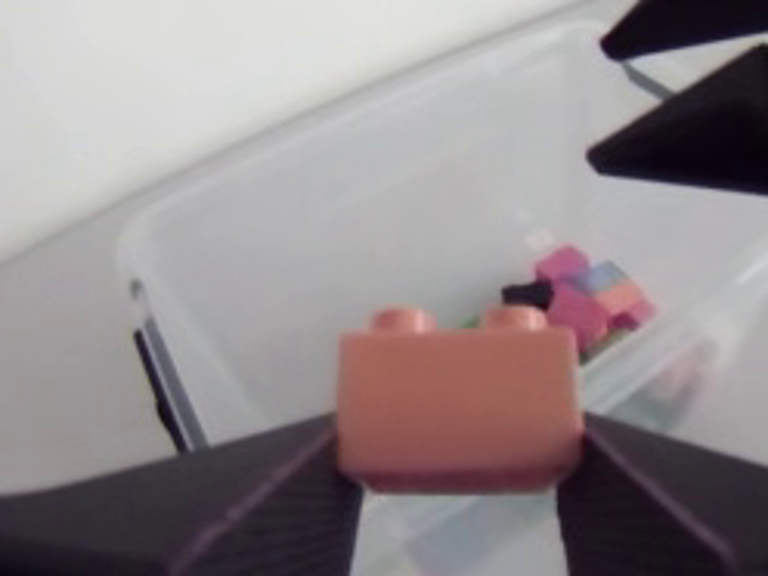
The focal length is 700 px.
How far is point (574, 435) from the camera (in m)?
0.090
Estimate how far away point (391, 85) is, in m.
0.691
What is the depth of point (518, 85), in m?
0.399
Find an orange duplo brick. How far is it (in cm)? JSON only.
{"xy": [456, 397], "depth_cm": 9.2}
